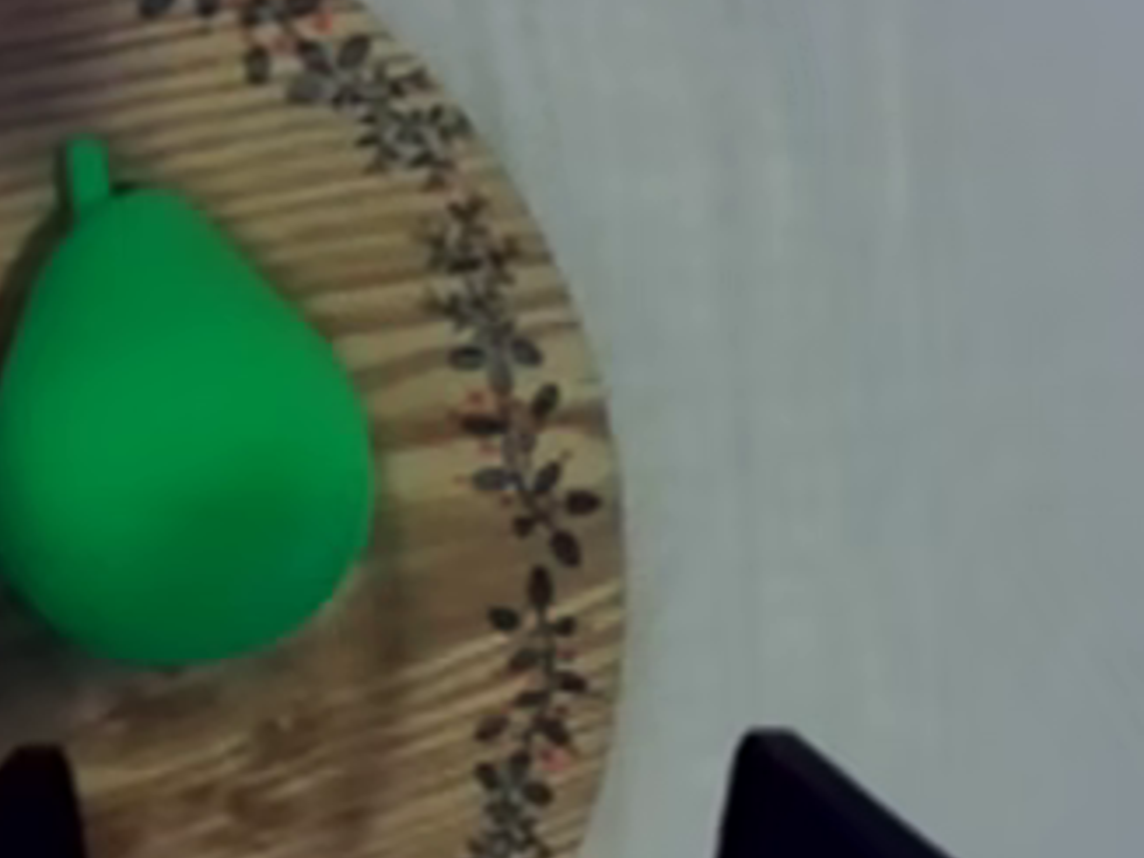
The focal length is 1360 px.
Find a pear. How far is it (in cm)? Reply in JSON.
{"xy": [173, 429], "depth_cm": 21.9}
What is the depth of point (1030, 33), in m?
0.34
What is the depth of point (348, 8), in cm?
25.7
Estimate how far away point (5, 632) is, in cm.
26.5
